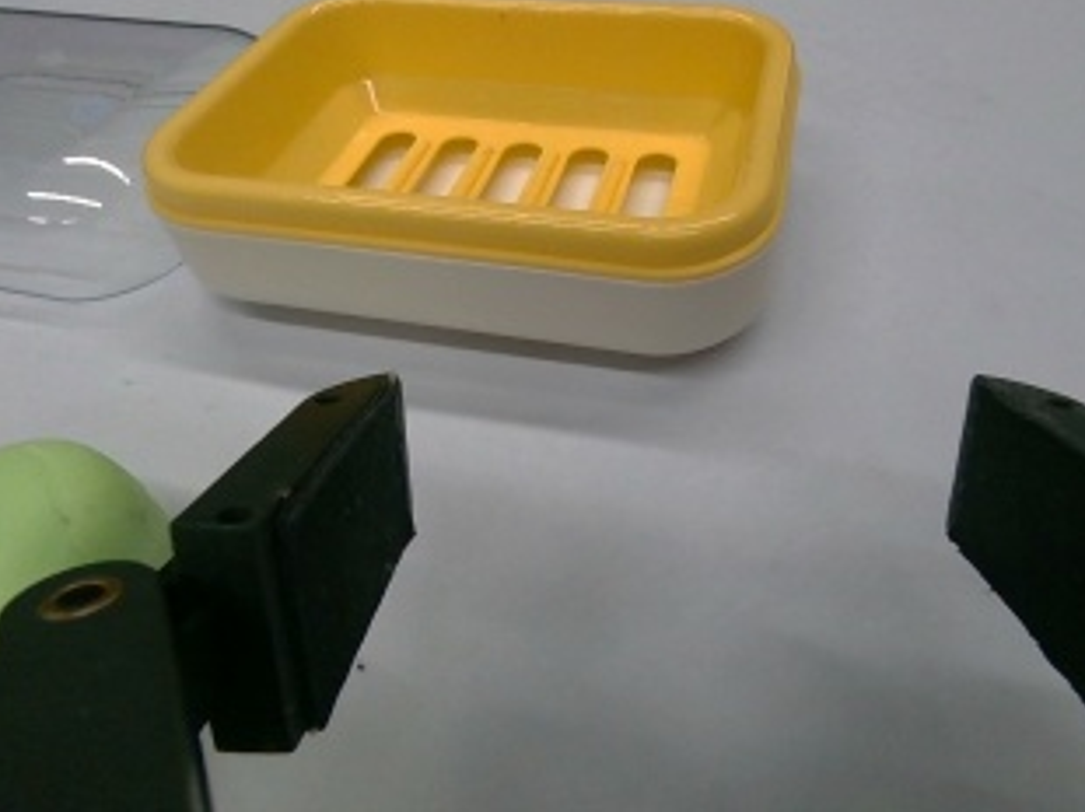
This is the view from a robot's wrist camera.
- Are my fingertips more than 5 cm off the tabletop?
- No
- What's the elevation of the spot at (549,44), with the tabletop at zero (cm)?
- Around 2.8 cm
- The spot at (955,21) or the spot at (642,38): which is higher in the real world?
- The spot at (642,38)
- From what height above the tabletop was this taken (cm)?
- Around 11.9 cm
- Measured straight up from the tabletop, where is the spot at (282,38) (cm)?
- Around 3.5 cm
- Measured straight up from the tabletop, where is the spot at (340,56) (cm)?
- Around 2.4 cm
